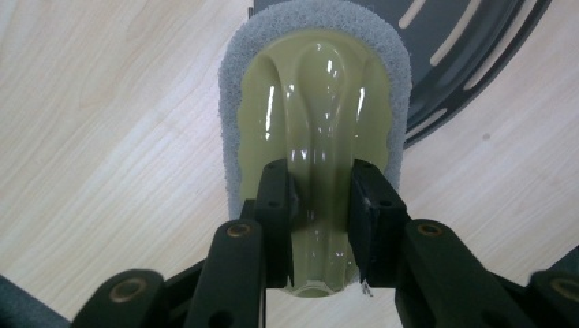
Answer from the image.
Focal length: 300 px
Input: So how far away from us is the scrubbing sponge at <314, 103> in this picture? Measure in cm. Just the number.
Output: 9.2
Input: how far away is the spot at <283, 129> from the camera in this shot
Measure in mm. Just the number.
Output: 100
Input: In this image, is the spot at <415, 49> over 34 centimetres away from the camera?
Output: no
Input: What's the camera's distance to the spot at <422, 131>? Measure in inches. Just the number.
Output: 9.0
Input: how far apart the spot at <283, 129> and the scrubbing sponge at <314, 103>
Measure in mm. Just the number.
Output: 15
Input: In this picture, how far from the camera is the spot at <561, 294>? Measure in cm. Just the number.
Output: 5.5
